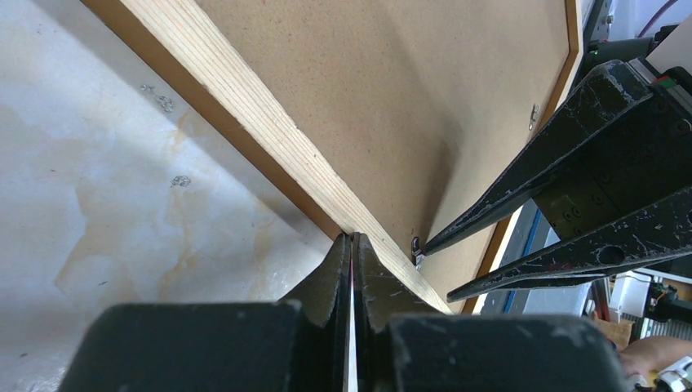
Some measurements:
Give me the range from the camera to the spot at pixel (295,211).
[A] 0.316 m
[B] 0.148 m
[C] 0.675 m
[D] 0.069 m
B
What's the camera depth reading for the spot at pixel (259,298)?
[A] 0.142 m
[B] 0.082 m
A
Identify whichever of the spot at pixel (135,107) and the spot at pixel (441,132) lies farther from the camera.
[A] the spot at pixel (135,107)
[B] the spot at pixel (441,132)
B
